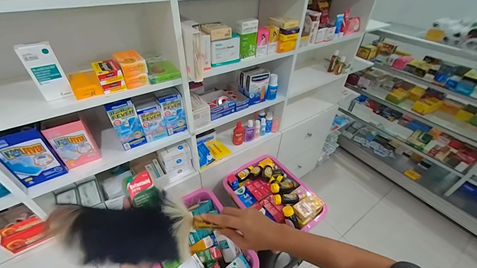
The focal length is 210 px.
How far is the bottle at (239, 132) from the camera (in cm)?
101.4
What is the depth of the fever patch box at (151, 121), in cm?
71.1
